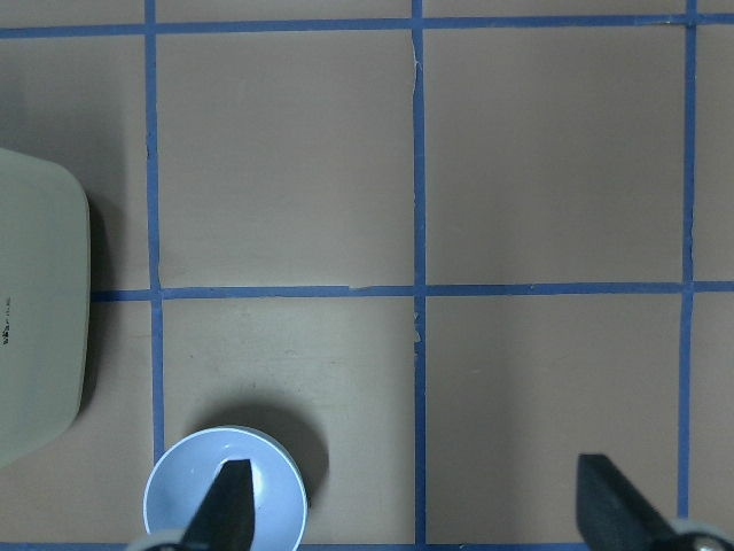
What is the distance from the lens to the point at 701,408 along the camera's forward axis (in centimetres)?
48.1

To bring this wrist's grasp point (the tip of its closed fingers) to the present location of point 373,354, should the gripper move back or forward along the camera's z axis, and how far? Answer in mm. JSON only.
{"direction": "forward", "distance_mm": 325}

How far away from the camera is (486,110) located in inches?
18.76

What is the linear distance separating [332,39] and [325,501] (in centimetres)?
42.1

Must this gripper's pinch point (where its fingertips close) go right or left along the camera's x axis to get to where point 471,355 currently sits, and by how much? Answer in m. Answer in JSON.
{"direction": "right", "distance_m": 0.079}

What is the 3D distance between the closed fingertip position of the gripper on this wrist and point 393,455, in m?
0.345

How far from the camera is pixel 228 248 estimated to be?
48.4 centimetres

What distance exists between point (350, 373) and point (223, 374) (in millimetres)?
117

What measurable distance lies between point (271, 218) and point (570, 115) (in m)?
0.285

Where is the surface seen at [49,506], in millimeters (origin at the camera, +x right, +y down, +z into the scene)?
(-302, 218, 495)

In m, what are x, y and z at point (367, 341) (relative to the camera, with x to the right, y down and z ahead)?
(-0.004, 0.061, 0.485)

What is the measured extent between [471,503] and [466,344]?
0.481 ft

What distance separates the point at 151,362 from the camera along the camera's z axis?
1.604ft

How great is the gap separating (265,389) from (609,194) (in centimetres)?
35.9

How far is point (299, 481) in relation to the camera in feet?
1.440

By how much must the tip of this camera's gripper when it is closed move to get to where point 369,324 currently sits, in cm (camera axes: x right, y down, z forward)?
(-1.4, -1.3, 32.4)

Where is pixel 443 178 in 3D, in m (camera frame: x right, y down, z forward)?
(0.064, -0.087, 0.479)

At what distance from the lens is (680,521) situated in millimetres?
485

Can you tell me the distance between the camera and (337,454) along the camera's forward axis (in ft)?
1.604

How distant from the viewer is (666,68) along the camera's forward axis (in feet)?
1.549

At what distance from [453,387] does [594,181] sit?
22.5cm

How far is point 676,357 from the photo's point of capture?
479 millimetres
